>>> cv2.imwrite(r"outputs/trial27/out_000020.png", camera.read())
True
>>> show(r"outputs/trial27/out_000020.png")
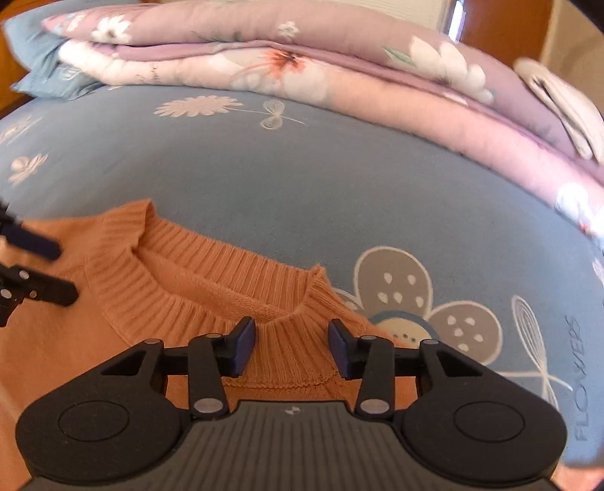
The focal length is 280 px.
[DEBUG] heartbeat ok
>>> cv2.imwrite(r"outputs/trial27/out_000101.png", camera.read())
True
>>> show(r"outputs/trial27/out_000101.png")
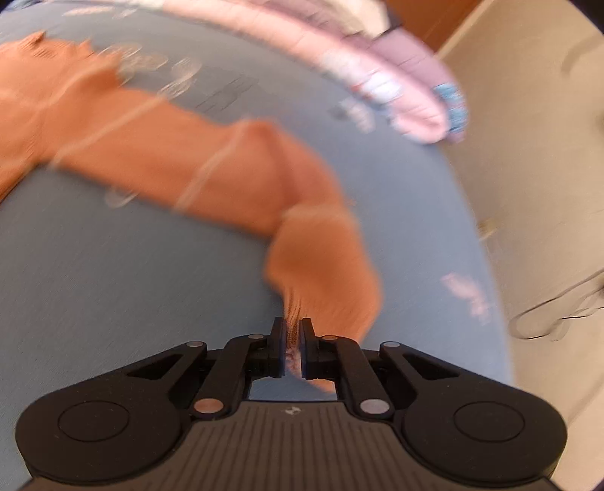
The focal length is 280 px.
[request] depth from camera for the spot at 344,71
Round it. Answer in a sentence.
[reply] The picture puts the spot at 344,71 at a depth of 55 cm.
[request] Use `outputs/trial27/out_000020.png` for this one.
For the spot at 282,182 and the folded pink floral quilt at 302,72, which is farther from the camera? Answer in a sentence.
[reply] For the spot at 282,182 versus the folded pink floral quilt at 302,72, the deeper object is the folded pink floral quilt at 302,72.
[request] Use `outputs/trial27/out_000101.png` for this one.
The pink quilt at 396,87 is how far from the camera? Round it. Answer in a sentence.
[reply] The distance from the camera to the pink quilt at 396,87 is 55 cm.
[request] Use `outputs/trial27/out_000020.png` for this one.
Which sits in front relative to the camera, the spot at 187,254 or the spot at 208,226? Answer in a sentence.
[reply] Of the spot at 187,254 and the spot at 208,226, the camera is closer to the spot at 187,254.
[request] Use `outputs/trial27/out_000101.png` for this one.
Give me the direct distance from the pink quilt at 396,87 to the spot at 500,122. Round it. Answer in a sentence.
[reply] The 3D distance between the pink quilt at 396,87 and the spot at 500,122 comes to 108 cm.
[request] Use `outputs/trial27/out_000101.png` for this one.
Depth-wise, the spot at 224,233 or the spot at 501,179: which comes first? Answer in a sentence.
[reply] The spot at 224,233 and the spot at 501,179 differ in depth, and the closer of them is the spot at 224,233.
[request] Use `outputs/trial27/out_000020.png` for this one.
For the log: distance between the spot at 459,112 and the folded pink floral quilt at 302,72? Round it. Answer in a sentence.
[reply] Measured point to point, the spot at 459,112 and the folded pink floral quilt at 302,72 are 28 cm apart.
